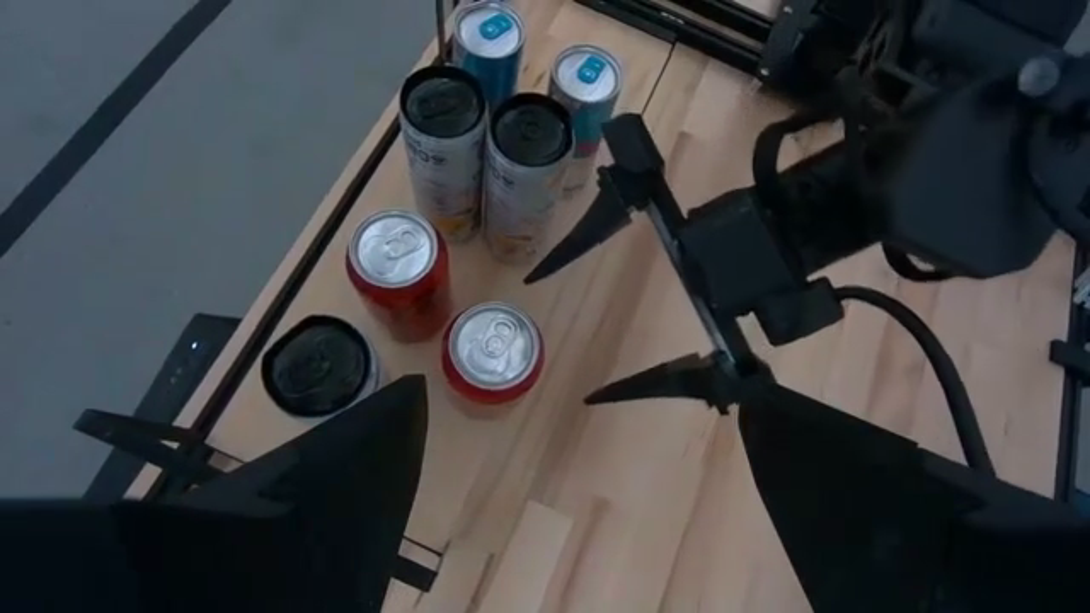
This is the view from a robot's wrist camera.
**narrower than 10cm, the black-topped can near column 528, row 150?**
Yes

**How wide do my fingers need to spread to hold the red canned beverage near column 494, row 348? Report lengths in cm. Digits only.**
6.3

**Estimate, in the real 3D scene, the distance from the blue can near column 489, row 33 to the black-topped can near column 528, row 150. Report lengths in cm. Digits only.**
11.4

